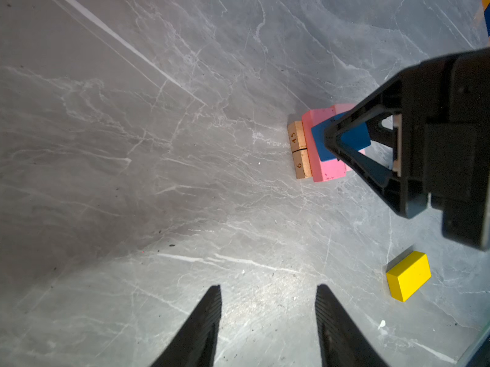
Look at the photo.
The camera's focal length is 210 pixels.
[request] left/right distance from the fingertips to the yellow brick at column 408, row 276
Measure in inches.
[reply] About 6.5 in right, I think.
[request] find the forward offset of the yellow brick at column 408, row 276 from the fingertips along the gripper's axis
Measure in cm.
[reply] Looks like 10.5 cm.
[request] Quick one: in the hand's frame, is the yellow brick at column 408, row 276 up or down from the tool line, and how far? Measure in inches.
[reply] Go 4.5 in down.
